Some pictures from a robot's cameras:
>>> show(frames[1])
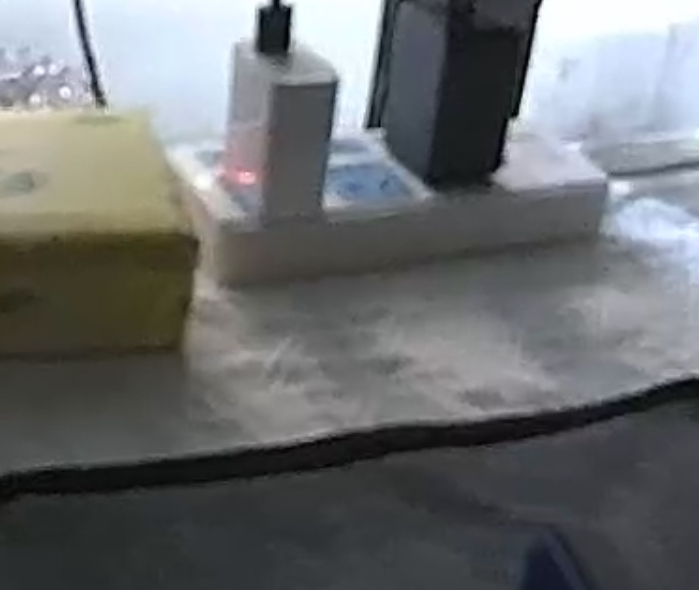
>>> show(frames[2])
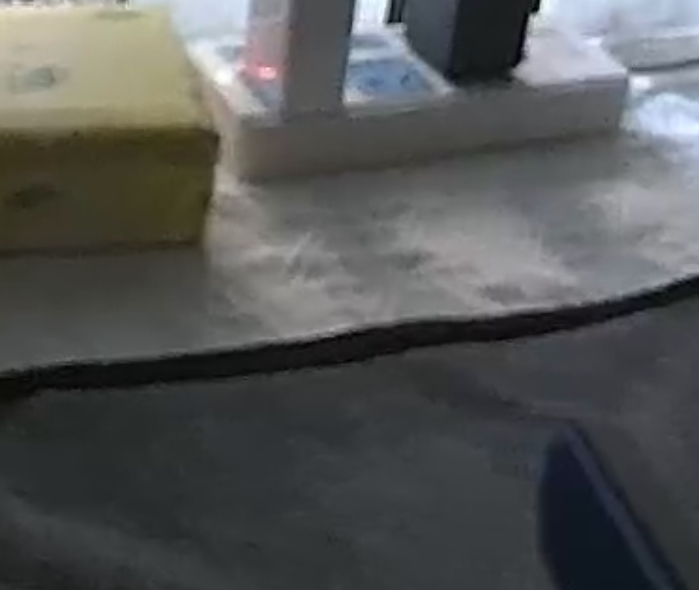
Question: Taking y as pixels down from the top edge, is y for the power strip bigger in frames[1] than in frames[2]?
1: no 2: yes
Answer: 2: yes

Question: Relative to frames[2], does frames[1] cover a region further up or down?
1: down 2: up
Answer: 2: up

